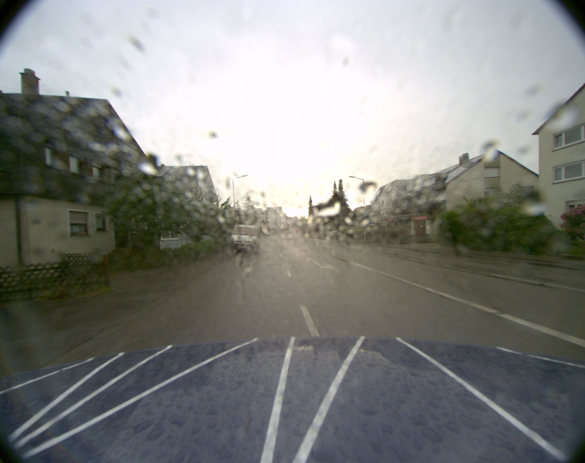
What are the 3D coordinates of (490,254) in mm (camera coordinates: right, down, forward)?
(11263, 1160, 11754)

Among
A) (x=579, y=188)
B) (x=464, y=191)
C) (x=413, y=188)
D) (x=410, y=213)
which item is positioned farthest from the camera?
(x=413, y=188)

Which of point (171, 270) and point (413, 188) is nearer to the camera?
point (171, 270)

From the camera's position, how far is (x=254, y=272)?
879 cm

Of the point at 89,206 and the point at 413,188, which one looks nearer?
the point at 89,206

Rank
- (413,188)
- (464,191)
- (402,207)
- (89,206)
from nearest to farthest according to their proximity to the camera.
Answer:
(89,206) < (464,191) < (413,188) < (402,207)

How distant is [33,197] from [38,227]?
125 centimetres

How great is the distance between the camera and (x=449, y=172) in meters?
29.3

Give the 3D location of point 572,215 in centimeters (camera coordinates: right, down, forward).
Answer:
(1912, -127, 1411)

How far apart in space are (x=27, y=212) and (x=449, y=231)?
72.0ft

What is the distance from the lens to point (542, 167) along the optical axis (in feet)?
58.3

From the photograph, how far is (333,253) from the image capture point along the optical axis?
15361 millimetres

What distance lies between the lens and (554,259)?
30.5ft

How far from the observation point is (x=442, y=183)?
2972 cm

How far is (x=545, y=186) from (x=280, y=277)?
2482cm

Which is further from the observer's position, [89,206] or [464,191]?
[464,191]

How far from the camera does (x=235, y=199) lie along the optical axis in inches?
1005

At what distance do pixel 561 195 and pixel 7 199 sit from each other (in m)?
33.6

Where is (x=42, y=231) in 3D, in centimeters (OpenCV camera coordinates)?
(-1032, -9, 844)

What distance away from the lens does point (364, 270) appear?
8.47 metres

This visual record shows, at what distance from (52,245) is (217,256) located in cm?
718

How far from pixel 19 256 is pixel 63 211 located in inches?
94.4

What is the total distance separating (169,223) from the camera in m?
9.51
